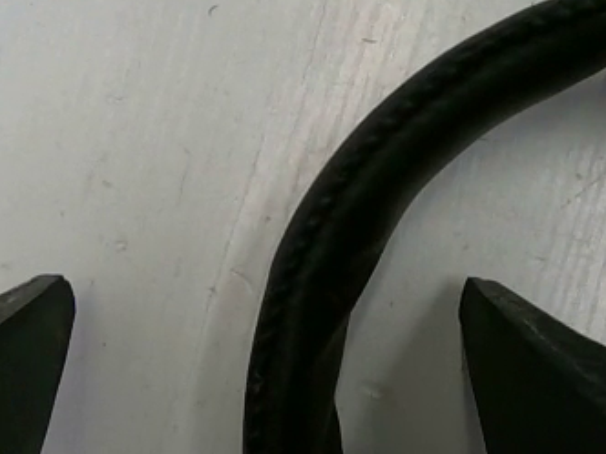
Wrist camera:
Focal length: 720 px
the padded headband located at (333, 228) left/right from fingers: 0.013m right
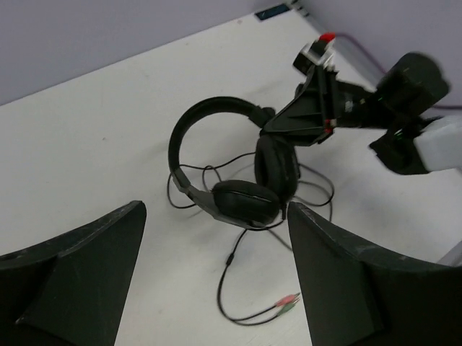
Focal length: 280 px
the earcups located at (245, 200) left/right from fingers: 0.028m right
